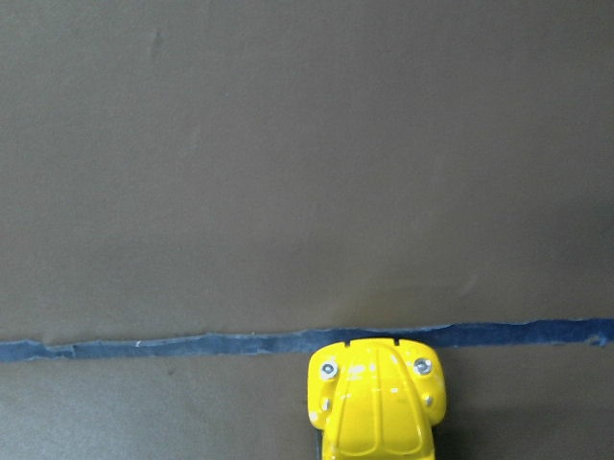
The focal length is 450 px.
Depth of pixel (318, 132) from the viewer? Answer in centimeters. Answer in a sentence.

Pixel (318, 132) appears at a camera distance of 14.7 centimeters.

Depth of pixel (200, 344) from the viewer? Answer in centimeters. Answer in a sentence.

Pixel (200, 344) appears at a camera distance of 17.2 centimeters.

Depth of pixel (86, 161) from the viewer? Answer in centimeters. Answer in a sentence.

Pixel (86, 161) appears at a camera distance of 15.4 centimeters.

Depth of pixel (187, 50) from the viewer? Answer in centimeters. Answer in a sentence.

Pixel (187, 50) appears at a camera distance of 14.2 centimeters.

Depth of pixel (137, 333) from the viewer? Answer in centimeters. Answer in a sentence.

Pixel (137, 333) appears at a camera distance of 17.2 centimeters.

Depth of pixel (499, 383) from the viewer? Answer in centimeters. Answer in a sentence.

Pixel (499, 383) appears at a camera distance of 17.0 centimeters.

